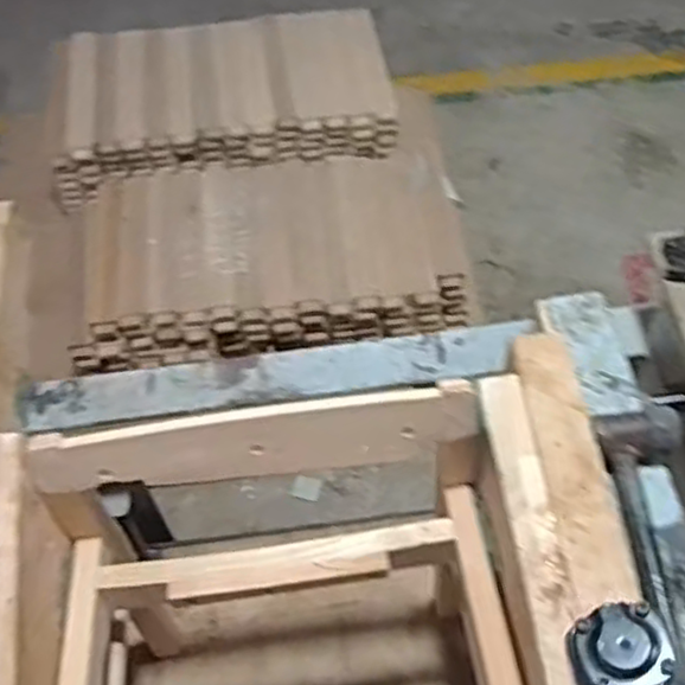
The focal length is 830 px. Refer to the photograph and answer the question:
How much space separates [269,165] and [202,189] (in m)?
0.181

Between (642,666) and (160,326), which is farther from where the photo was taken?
(160,326)

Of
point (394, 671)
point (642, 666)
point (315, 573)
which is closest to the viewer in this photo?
point (642, 666)

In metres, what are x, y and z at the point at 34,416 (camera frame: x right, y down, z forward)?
(-0.380, 0.096, 1.035)

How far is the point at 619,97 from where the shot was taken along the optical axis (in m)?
2.449

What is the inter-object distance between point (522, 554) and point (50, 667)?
1.480ft

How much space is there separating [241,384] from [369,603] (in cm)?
41.6

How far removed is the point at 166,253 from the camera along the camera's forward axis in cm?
170.7

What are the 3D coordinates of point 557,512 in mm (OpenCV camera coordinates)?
(192, 153, 719)

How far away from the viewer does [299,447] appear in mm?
1708

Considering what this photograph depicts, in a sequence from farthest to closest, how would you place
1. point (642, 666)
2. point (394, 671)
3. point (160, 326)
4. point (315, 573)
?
point (160, 326), point (394, 671), point (315, 573), point (642, 666)

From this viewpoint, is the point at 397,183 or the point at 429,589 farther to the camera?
the point at 397,183

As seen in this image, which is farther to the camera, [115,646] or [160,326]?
[160,326]

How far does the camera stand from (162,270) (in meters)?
1.676

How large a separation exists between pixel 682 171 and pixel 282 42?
1.087 meters

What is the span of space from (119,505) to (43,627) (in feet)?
1.220

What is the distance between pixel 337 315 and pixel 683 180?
3.860 feet

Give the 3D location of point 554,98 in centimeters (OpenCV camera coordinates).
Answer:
(60.5, -67.7, 245.8)

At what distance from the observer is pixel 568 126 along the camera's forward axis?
238.2 centimetres

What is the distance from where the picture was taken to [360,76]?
2007 millimetres

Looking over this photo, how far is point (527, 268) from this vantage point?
2.044 metres

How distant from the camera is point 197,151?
1947 mm

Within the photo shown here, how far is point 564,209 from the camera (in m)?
2.159
